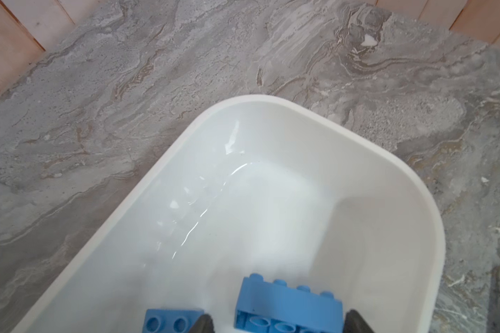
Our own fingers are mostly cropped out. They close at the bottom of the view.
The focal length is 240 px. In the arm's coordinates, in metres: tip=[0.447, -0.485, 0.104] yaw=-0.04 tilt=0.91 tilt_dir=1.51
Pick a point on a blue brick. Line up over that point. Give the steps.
Blue brick: at (295, 315)
Going straight down, the gripper lands at: (273, 322)
Error right in the image ≈ 0.012 m
Error up in the image ≈ 0.003 m
Image right, in the arm's axes = (cos(yaw), sin(yaw)) = (cos(-0.04), sin(-0.04)) = (0.999, -0.040)
Image up, in the arm's axes = (-sin(yaw), cos(yaw)) = (0.040, 0.999)
Move = error right × image right + error up × image up = 0.012 × (0.999, -0.040) + 0.003 × (0.040, 0.999) = (0.012, 0.003) m
Target = tip + move = (0.447, -0.485) + (0.012, 0.003) = (0.459, -0.482) m
Distance to move = √(0.012² + 0.003²) = 0.012 m
Lined up before the move (within 0.02 m)? 0.012 < 0.02, so yes
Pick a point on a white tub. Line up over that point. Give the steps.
White tub: at (272, 195)
Going straight down, the gripper lands at: (273, 322)
Error right in the image ≈ -0.001 m
Error up in the image ≈ 0.088 m
Image right, in the arm's axes = (cos(yaw), sin(yaw)) = (cos(-0.04), sin(-0.04)) = (0.999, -0.040)
Image up, in the arm's axes = (-sin(yaw), cos(yaw)) = (0.040, 0.999)
Move = error right × image right + error up × image up = -0.001 × (0.999, -0.040) + 0.088 × (0.040, 0.999) = (0.003, 0.088) m
Target = tip + move = (0.447, -0.485) + (0.003, 0.088) = (0.450, -0.397) m
Distance to move = √(0.003² + 0.088²) = 0.088 m
Lined up before the move (within 0.02 m)? 0.088 ≥ 0.02, so no
